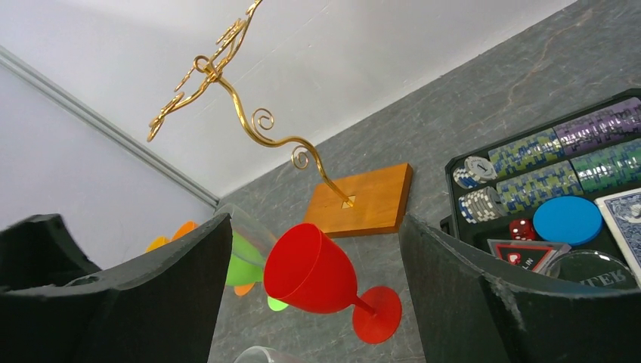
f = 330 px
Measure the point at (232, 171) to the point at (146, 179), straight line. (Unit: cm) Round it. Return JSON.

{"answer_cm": 25}

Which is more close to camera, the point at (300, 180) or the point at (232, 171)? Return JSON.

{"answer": "point at (300, 180)"}

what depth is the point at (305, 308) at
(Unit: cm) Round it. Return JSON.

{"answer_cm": 34}

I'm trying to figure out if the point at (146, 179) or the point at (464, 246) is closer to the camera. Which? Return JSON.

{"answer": "point at (464, 246)"}

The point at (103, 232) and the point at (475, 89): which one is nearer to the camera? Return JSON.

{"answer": "point at (475, 89)"}

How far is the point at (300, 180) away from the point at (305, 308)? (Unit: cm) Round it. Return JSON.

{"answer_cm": 46}

